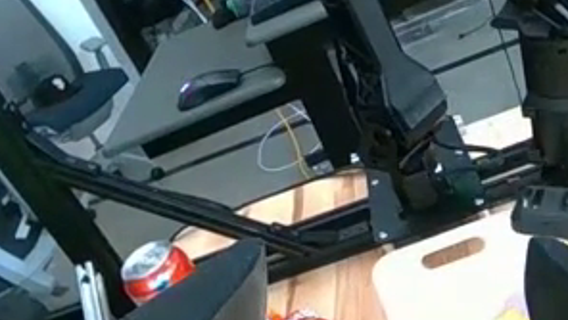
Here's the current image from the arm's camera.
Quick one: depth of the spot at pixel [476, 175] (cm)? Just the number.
66.1
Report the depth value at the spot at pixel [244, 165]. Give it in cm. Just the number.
300.0
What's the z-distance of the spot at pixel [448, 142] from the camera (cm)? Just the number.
71.6
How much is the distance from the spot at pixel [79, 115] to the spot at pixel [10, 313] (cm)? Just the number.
233.2
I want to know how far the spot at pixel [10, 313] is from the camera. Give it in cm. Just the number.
85.2
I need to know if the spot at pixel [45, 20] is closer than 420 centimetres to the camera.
Yes.
